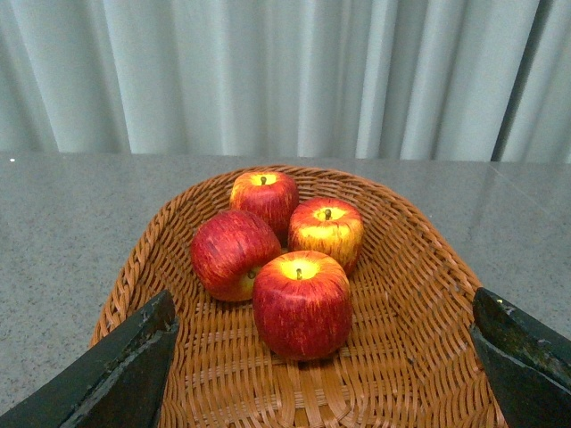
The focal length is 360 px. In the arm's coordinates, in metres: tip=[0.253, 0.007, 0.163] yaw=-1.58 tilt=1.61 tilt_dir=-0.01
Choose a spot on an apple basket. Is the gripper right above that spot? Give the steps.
Apple basket: at (407, 369)
Spot straight below the gripper: below the picture
Error right in the picture ≈ 0.077 m
Error up in the picture ≈ 0.087 m
Picture right, in the arm's axes = (cos(yaw), sin(yaw)) = (cos(-1.58), sin(-1.58)) = (-0.009, -1.000)
Picture up, in the arm's axes = (-sin(yaw), cos(yaw)) = (1.000, -0.009)
Move = error right × picture right + error up × picture up = 0.077 × (-0.009, -1.000) + 0.087 × (1.000, -0.009) = (0.086, -0.078) m
Target = tip + move = (0.253, 0.007) + (0.086, -0.078) = (0.339, -0.071) m
Distance to move = √(0.086² + (-0.078)²) = 0.116 m
Lined up (within 0.02 m)? 0.116 ≥ 0.02, so no
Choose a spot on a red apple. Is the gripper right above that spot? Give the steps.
Red apple: at (326, 225)
Spot straight below the gripper: below the picture
Error right in the picture ≈ 0.025 m
Error up in the picture ≈ 0.173 m
Picture right, in the arm's axes = (cos(yaw), sin(yaw)) = (cos(-1.58), sin(-1.58)) = (-0.009, -1.000)
Picture up, in the arm's axes = (-sin(yaw), cos(yaw)) = (1.000, -0.009)
Move = error right × picture right + error up × picture up = 0.025 × (-0.009, -1.000) + 0.173 × (1.000, -0.009) = (0.173, -0.027) m
Target = tip + move = (0.253, 0.007) + (0.173, -0.027) = (0.426, -0.020) m
Distance to move = √(0.173² + (-0.027)²) = 0.175 m
Lined up (within 0.02 m)? 0.175 ≥ 0.02, so no
